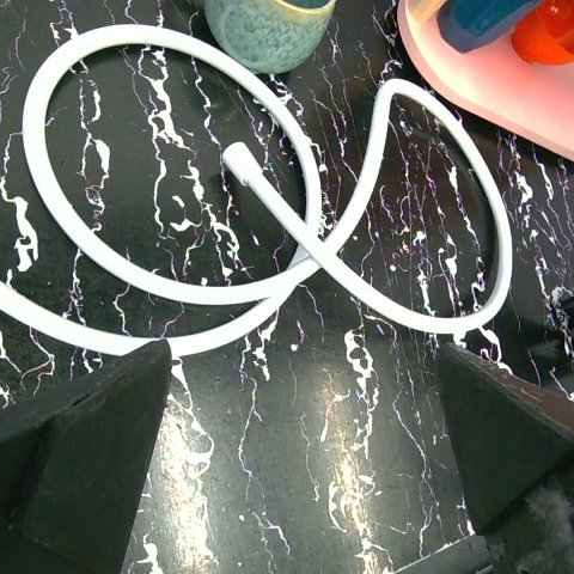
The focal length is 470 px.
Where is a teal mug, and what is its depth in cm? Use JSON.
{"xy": [270, 36], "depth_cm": 37.8}
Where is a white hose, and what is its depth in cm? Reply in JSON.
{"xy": [315, 254], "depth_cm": 35.8}
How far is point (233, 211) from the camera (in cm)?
39.0
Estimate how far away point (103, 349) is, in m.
0.309
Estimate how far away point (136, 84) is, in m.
0.376
